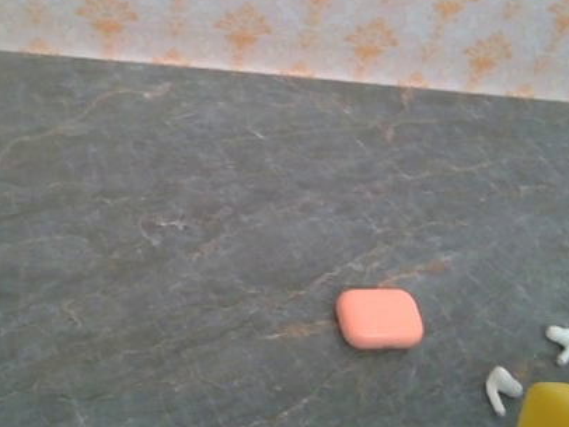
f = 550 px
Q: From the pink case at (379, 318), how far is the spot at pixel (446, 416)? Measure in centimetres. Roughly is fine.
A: 8
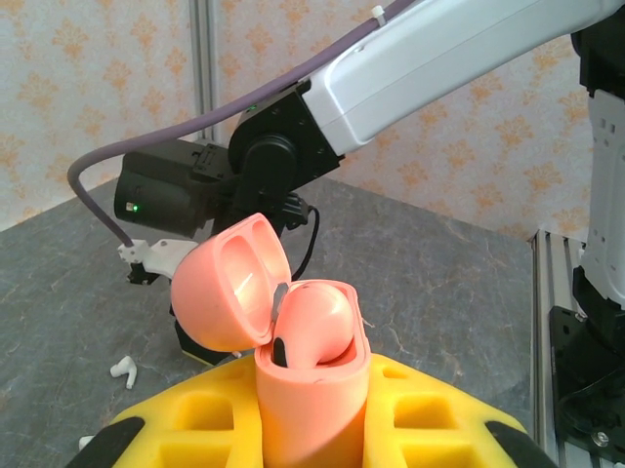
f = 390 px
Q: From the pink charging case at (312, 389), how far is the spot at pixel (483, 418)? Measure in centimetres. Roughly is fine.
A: 3
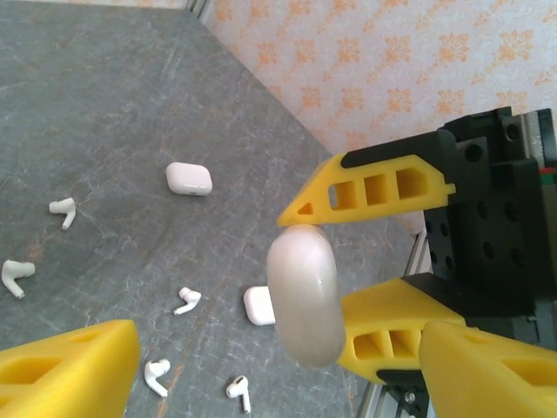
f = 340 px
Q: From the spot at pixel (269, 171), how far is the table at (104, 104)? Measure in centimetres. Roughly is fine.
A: 26
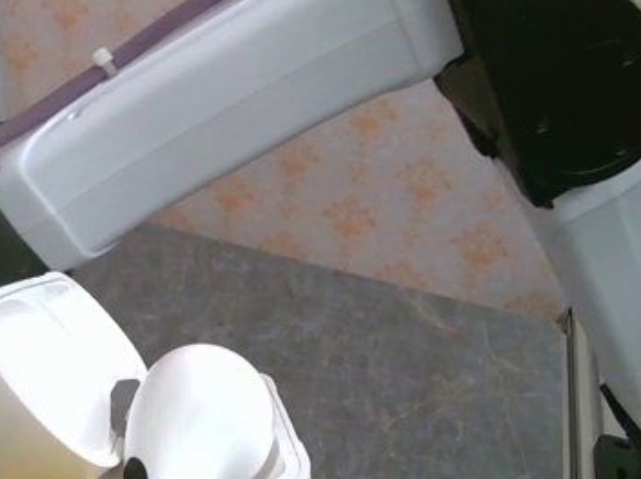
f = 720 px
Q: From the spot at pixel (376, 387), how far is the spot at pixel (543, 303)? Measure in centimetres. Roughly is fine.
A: 27
